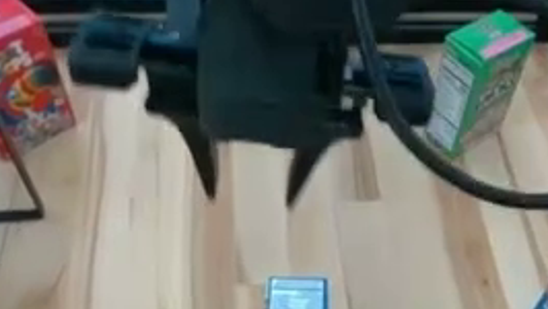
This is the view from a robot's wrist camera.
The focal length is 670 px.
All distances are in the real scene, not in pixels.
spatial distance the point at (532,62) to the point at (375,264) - 13.7 in
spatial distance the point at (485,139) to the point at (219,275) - 12.1 in
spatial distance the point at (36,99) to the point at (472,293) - 16.1 in
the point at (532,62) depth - 29.7 in
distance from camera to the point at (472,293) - 21.4 in
